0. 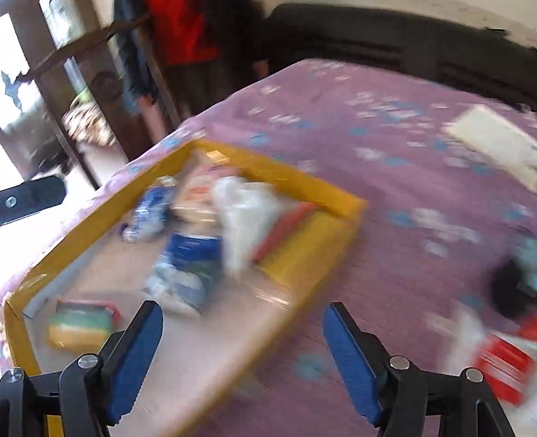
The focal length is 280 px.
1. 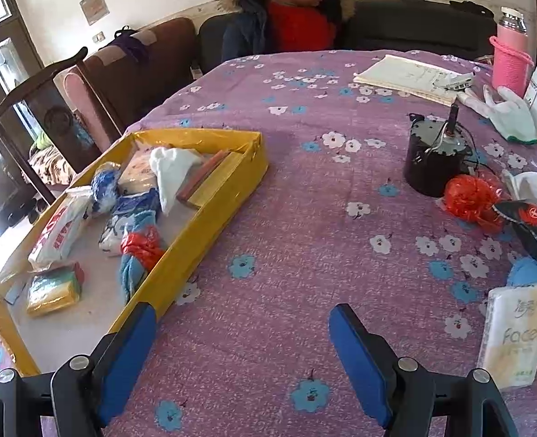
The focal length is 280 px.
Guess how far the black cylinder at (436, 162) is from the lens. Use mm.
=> 215 mm.
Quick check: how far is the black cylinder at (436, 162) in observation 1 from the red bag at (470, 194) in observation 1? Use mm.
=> 42 mm.
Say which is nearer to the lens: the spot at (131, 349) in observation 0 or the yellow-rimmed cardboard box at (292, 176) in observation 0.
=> The spot at (131, 349) in observation 0.
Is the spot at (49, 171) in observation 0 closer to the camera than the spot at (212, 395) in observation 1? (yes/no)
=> No.
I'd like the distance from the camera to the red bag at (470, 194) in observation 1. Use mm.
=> 197 mm.
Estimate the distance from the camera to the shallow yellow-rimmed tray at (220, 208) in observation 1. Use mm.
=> 240 mm.
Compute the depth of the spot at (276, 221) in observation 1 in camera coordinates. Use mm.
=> 254 mm.
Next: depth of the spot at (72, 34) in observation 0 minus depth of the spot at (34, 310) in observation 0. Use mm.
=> 1737 mm.
